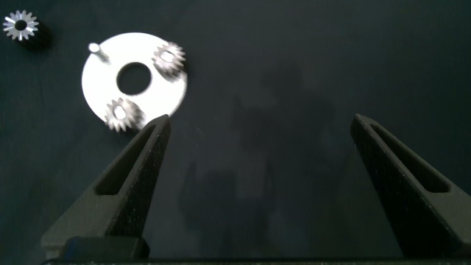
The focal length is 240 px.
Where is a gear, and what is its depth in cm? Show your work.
Pixel: (123, 118)
Opposite edges: (121, 129), (127, 99)
Apparent span = sqrt((127 - 121)^2 + (129 - 99)^2) = 31 px
Physical span ≈ 3.8 cm
Depth = focal length * physical span / apparent span = 240 * 3.8 / 31 = 29.4 cm
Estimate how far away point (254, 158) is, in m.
0.33
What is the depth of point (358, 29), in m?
0.37
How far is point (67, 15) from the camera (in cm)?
33.9
